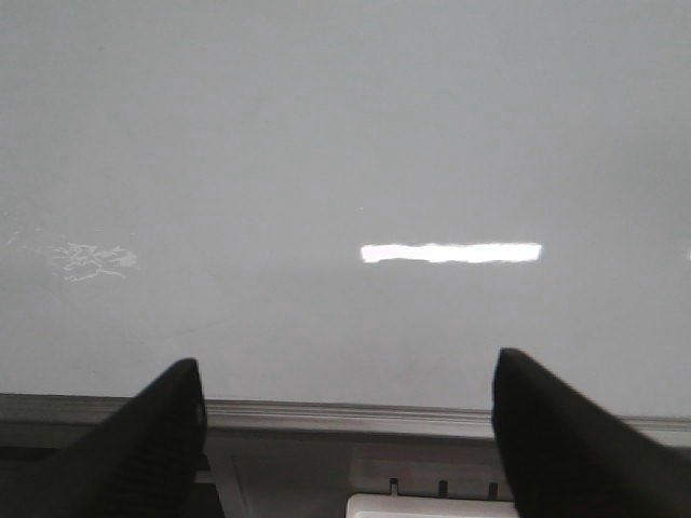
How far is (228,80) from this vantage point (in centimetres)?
35.7

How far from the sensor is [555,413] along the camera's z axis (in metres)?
0.09

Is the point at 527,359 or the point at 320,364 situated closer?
the point at 527,359

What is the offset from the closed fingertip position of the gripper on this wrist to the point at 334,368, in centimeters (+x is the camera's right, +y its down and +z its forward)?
(-1.1, 4.8, 23.0)

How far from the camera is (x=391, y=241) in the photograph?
344 millimetres

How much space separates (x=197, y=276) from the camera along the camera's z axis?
36.0cm

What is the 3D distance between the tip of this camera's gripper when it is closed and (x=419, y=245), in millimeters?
232

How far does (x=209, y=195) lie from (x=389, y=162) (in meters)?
0.12

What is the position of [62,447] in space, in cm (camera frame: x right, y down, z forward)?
(-22.9, 15.9, 42.4)

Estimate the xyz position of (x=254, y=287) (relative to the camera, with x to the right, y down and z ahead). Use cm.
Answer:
(-6.4, 2.7, 35.5)

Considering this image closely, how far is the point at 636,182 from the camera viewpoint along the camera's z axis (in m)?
0.33

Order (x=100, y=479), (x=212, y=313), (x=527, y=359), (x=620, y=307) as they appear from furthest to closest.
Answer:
(x=212, y=313)
(x=620, y=307)
(x=527, y=359)
(x=100, y=479)

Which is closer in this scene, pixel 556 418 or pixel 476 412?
pixel 556 418

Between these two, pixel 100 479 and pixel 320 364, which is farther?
pixel 320 364

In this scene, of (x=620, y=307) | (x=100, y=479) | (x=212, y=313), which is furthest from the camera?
(x=212, y=313)

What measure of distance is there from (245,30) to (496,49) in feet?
0.54

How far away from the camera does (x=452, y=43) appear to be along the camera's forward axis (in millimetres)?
338

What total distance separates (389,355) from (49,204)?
25.9 centimetres

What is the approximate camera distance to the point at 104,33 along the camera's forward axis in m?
0.37

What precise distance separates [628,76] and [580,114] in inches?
1.43

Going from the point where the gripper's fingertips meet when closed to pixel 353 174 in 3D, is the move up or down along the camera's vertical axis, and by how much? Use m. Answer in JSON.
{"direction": "up", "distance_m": 0.080}

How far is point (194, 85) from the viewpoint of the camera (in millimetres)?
360

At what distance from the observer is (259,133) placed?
35.5 centimetres

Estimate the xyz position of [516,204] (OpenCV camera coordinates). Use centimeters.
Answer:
(10.5, -2.7, 33.5)

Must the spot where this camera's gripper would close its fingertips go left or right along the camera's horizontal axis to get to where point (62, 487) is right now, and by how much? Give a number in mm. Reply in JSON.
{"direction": "left", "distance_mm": 38}

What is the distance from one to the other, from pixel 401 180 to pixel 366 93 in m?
0.06

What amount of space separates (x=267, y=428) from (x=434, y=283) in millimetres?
146
